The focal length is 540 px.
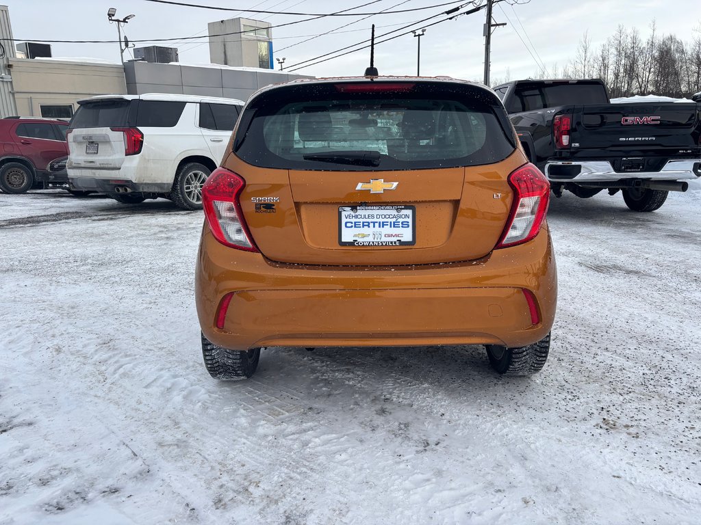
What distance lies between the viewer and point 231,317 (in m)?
2.46

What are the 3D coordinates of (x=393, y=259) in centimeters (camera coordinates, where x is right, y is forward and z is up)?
(19, 240, 1)

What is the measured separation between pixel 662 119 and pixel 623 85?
5359cm

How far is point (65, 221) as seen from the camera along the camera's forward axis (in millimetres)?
8578

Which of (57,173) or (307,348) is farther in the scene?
(57,173)

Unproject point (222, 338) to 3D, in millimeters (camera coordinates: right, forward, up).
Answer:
(-601, 2508, -358)

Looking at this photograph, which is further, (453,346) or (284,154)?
(453,346)

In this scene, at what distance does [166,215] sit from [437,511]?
8.01 m

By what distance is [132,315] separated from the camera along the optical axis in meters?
4.01

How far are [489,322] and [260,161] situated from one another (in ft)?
4.19

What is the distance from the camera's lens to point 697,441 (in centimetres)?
234

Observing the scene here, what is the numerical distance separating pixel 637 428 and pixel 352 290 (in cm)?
146

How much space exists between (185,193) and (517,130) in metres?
5.64

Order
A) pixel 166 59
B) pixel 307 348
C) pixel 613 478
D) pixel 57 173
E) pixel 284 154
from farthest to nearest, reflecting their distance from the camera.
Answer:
1. pixel 166 59
2. pixel 57 173
3. pixel 307 348
4. pixel 284 154
5. pixel 613 478

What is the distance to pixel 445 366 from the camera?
3.15 m

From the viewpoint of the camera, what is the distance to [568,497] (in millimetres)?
2002

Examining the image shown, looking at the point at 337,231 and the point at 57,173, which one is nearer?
the point at 337,231

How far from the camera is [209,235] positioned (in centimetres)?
255

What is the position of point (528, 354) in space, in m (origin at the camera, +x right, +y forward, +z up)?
(0.94, 2.84, -0.49)

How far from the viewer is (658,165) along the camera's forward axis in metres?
6.99

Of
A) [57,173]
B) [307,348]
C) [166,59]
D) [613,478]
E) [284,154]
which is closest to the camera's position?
[613,478]

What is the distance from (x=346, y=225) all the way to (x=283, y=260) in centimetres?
33

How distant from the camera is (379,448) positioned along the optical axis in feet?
7.63
